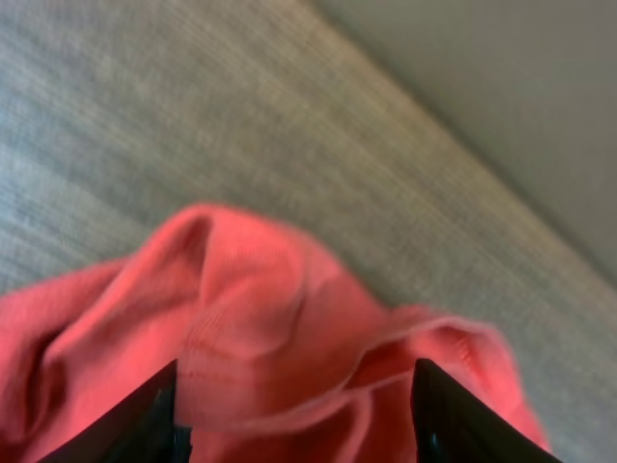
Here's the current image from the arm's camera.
Q1. Which has the larger depth value, the point at (350,59) or the point at (489,422)?
A1. The point at (350,59).

Q2. What's the depth to the point at (122,288)?
A2. 9.6 cm.

Q3. is the point at (154,324) further away than 4 cm from cam
(Y/N)
A3. Y.

Q4. Which one is closer to the lens, the point at (540,426) or the point at (588,320), in this image?
A4. The point at (540,426).

